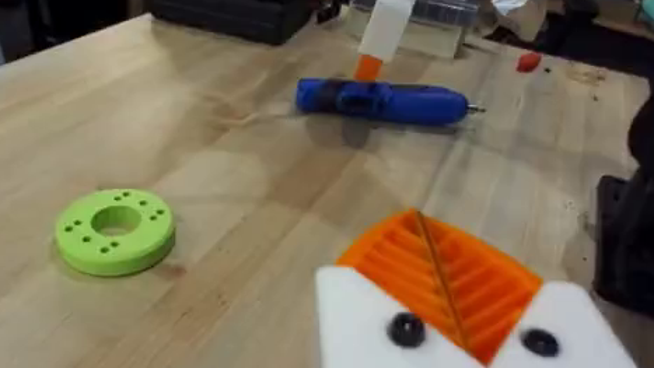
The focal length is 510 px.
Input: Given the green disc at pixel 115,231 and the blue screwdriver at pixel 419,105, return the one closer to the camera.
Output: green disc
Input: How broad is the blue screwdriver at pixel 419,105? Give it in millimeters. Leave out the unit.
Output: 42
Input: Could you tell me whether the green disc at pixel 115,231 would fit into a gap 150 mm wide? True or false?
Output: true
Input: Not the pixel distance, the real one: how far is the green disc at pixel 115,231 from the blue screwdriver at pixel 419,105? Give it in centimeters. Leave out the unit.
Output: 37.4
